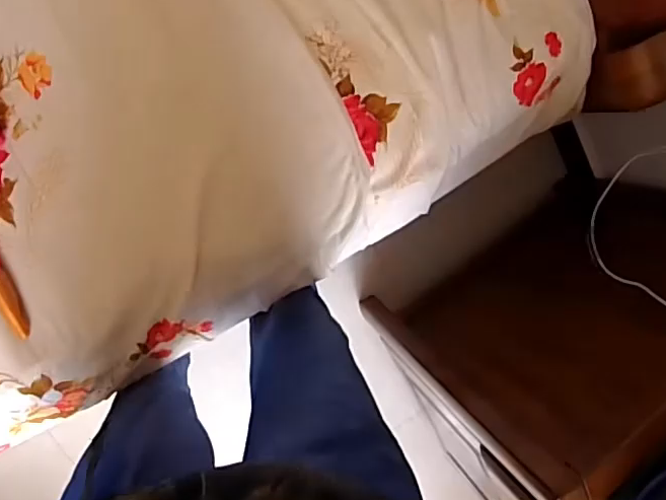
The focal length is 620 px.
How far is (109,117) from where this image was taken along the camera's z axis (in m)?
0.643

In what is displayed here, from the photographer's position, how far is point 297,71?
68.2 centimetres

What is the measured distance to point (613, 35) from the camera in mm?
790

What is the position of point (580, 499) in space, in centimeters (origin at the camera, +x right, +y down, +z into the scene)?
(28.5, 27.9, 61.8)

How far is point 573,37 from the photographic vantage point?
775 millimetres

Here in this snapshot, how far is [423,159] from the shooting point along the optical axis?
0.767 m

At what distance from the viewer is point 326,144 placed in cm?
71.1

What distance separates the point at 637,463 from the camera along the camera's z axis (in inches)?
25.03

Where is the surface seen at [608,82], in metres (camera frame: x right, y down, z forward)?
(0.429, -0.239, 0.861)

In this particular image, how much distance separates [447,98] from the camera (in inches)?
29.33

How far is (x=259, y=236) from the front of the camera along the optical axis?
0.717 m
